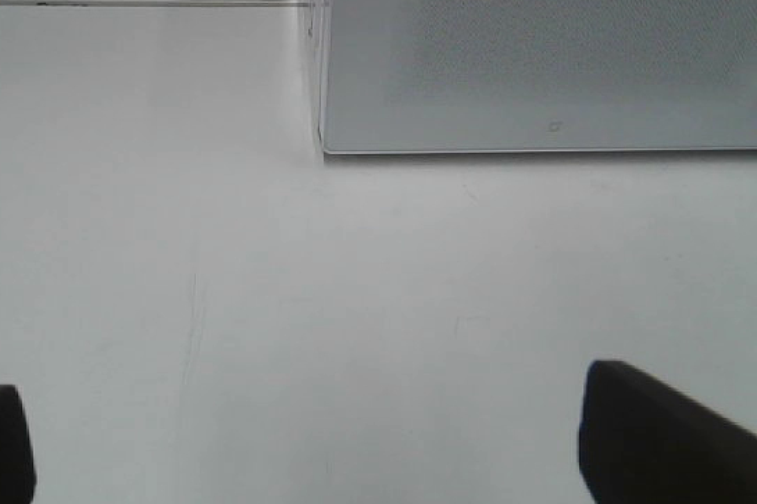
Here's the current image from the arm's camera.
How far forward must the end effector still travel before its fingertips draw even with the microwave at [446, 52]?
38.7 centimetres.
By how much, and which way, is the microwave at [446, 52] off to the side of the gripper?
9.9 centimetres right.
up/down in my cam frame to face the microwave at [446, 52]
Up.
